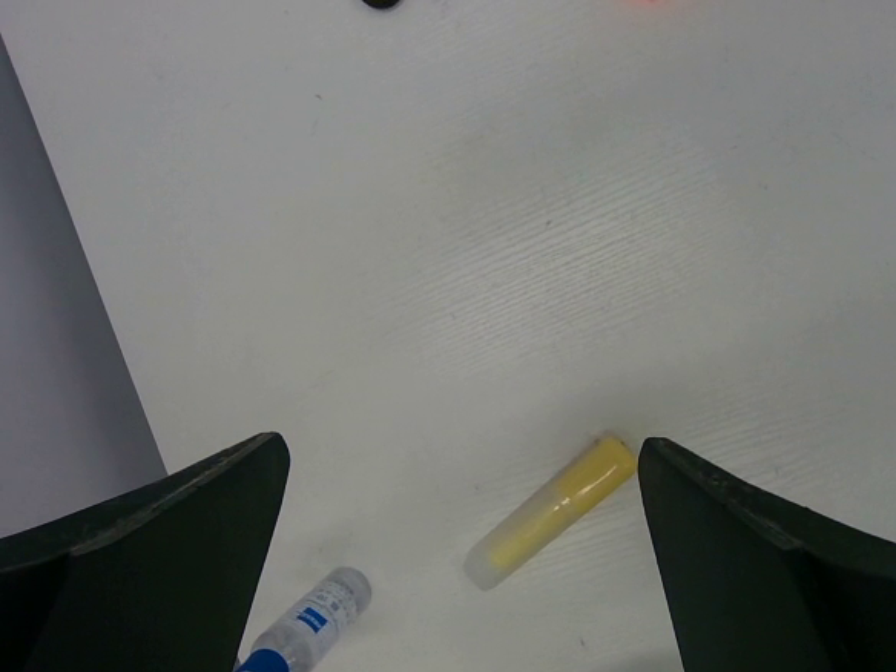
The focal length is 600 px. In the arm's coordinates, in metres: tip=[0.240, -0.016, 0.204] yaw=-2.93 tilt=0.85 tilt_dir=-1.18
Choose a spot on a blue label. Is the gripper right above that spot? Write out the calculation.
Blue label: pixel (312, 617)
Going straight down, the gripper lands at: (544, 390)
Offset right in the picture ≈ -0.117 m
Offset up in the picture ≈ -0.120 m
Picture right, in the arm's axes = (cos(yaw), sin(yaw)) = (cos(-2.93), sin(-2.93)) = (-0.978, -0.210)
Picture up, in the arm's axes = (-sin(yaw), cos(yaw)) = (0.210, -0.978)
Move = offset right × picture right + offset up × picture up = -0.117 × (-0.978, -0.210) + (-0.120) × (0.210, -0.978) = (0.089, 0.142) m
New position = tip + move = (0.240, -0.016) + (0.089, 0.142) = (0.329, 0.126) m
Length of the move = √(0.089² + 0.142²) = 0.168 m
Lined up (within 0.02 m)? 0.168 ≥ 0.02, so no
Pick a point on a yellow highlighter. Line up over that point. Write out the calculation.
Yellow highlighter: pixel (605, 464)
Going straight down, the gripper lands at: (544, 390)
Offset right in the picture ≈ 0.035 m
Offset up in the picture ≈ -0.038 m
Picture right, in the arm's axes = (cos(yaw), sin(yaw)) = (cos(-2.93), sin(-2.93)) = (-0.978, -0.210)
Picture up, in the arm's axes = (-sin(yaw), cos(yaw)) = (0.210, -0.978)
Move = offset right × picture right + offset up × picture up = 0.035 × (-0.978, -0.210) + (-0.038) × (0.210, -0.978) = (-0.042, 0.030) m
New position = tip + move = (0.240, -0.016) + (-0.042, 0.030) = (0.198, 0.014) m
Length of the move = √((-0.042)² + 0.030²) = 0.052 m
Lined up before moving (within 0.02 m)? 0.052 ≥ 0.02, so no
